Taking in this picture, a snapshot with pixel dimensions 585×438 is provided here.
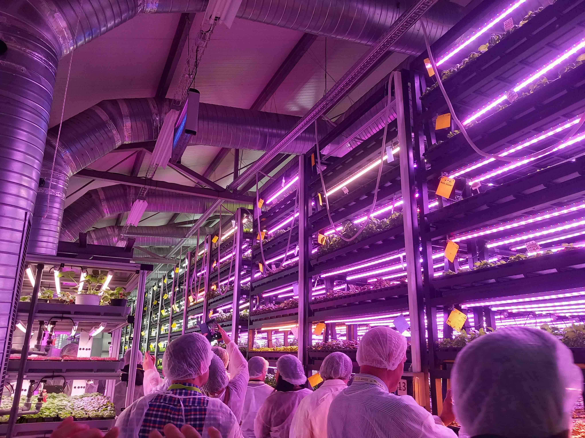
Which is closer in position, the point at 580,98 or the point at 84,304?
the point at 580,98

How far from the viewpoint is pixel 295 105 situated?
8.93m

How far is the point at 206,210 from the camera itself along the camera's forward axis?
1190cm

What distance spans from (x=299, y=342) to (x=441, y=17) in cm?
489

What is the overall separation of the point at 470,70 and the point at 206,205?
29.8 feet

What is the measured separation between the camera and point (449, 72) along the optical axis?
449cm

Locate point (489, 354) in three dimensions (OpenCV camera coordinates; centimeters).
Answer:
(46, 32, 100)

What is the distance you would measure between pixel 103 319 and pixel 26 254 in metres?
0.94

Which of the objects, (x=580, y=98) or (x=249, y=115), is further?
(x=249, y=115)

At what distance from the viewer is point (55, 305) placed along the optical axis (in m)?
4.03

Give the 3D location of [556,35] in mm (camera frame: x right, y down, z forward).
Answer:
(2101, -1463, 3412)

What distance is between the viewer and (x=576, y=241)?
4926 millimetres

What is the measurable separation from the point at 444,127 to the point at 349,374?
100 inches

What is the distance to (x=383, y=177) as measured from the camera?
16.6 feet

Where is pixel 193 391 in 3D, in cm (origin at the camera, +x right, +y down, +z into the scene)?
(-51, 89, 220)

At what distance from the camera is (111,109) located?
714cm

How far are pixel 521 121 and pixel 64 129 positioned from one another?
6.49 m

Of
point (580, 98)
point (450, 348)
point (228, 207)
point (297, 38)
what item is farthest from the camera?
point (228, 207)

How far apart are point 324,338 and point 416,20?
4567mm

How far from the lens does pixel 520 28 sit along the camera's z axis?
3639mm

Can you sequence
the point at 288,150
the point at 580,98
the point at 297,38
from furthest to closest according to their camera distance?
the point at 288,150, the point at 297,38, the point at 580,98

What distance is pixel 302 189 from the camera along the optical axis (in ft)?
23.5

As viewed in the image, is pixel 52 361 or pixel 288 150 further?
pixel 288 150
